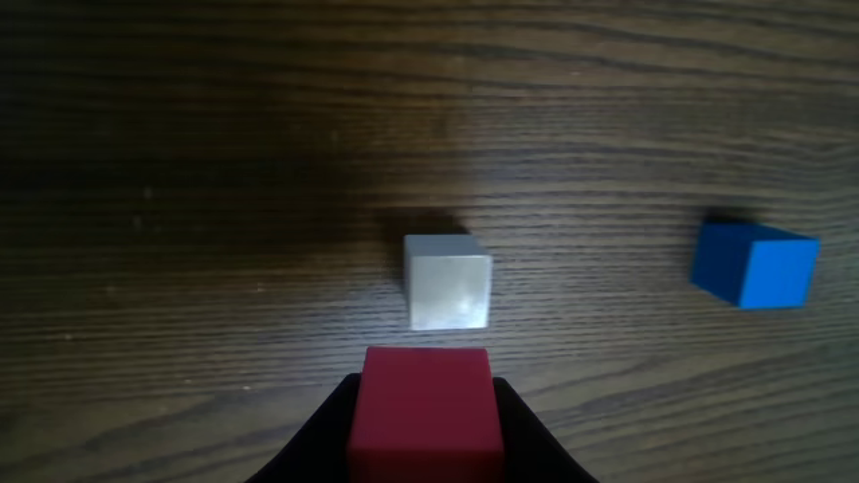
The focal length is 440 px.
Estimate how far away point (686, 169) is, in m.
0.167
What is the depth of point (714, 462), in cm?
21.0
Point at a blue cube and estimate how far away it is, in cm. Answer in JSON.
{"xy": [752, 263], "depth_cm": 15.2}
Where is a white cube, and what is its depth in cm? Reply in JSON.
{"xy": [446, 283], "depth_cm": 14.1}
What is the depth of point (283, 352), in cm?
16.7
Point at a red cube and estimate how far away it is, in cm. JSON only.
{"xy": [423, 401], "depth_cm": 8.0}
